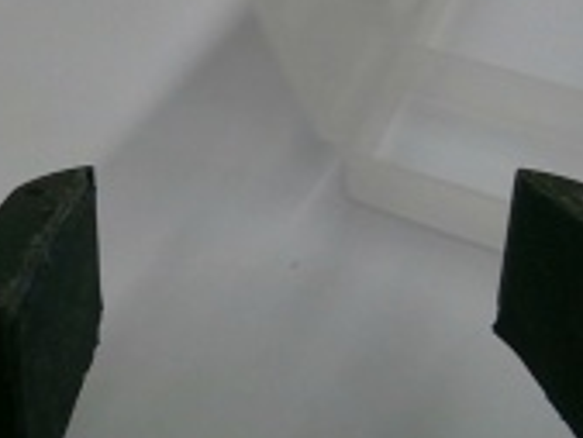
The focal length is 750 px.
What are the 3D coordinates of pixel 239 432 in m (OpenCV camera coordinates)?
(-0.012, 0.047, 0.167)

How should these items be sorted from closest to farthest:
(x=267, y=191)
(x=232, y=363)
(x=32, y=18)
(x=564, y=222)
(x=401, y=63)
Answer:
(x=564, y=222), (x=232, y=363), (x=267, y=191), (x=401, y=63), (x=32, y=18)

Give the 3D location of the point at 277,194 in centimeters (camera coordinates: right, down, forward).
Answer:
(-0.4, -0.7, 20.3)

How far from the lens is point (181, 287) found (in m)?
0.187

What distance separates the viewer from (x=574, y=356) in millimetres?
91

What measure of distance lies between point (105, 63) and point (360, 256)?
10.5 centimetres

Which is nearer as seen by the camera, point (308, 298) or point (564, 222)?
point (564, 222)

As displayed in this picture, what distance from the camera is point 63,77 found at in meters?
0.230

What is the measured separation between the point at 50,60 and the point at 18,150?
38 millimetres

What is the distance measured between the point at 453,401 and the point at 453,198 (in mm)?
49

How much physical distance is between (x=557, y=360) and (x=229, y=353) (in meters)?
0.096

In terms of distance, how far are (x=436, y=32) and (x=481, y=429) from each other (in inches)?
4.96

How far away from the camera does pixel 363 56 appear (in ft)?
0.665

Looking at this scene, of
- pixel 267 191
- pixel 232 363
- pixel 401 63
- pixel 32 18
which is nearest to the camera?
pixel 232 363

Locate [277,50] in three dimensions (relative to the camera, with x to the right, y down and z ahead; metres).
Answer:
(-0.003, -0.039, 0.170)

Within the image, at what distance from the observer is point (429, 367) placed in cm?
17.5

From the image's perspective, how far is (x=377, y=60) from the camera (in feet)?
0.687

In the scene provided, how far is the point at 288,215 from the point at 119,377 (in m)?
0.060

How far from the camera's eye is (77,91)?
0.227 metres

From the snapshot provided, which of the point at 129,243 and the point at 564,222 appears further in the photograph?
the point at 129,243

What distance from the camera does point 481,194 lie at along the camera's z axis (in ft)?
0.606

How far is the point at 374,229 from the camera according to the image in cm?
19.6

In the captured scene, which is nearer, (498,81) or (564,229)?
(564,229)
